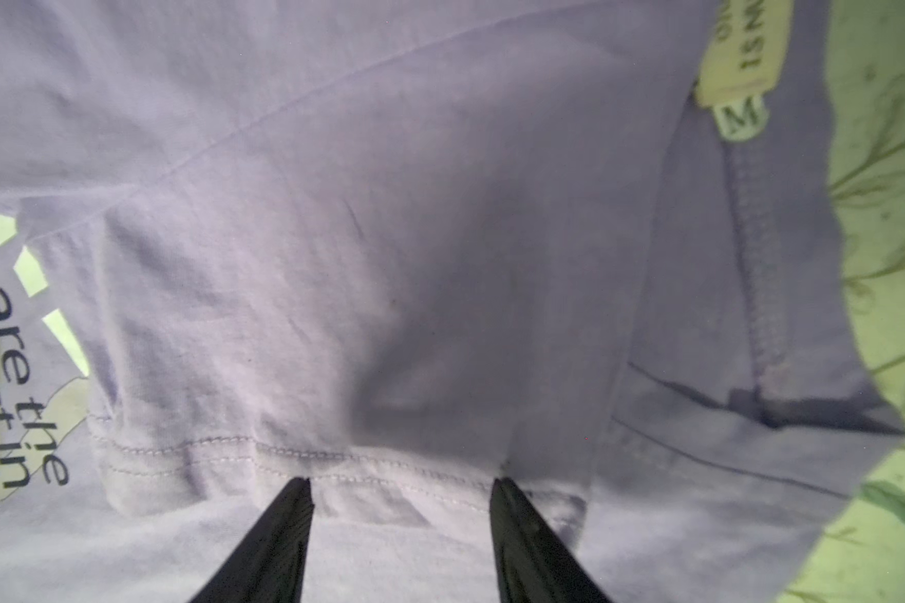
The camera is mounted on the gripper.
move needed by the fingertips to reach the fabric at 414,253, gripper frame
right by 4 mm, up by 55 mm, forward by 29 mm
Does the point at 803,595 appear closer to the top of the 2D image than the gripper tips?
no
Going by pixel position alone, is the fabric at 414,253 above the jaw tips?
yes
